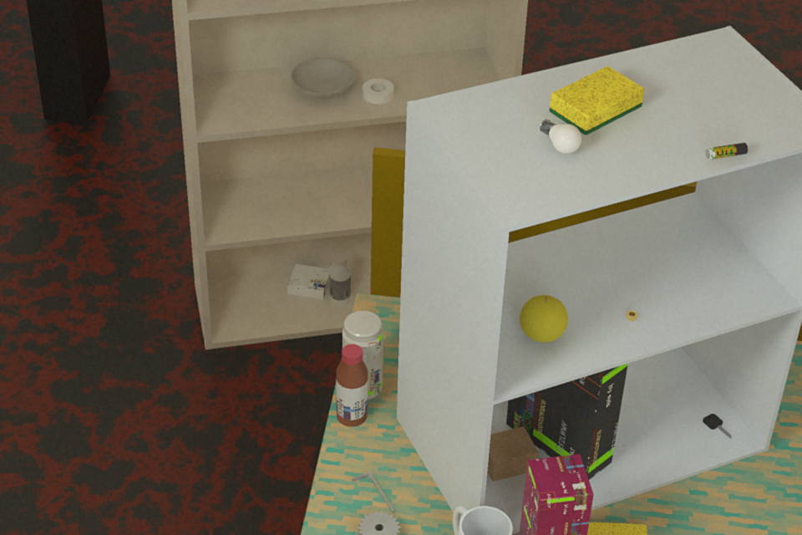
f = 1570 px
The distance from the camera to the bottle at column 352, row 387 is 2.3 m.
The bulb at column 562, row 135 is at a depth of 1.9 m.
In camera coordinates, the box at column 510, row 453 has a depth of 2.2 m.
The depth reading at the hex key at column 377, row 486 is 2.2 m.
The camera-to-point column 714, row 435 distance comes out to 2.3 m.
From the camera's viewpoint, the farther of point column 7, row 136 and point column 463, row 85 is point column 7, row 136.
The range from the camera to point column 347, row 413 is 2.3 m.
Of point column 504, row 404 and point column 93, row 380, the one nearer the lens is point column 504, row 404.
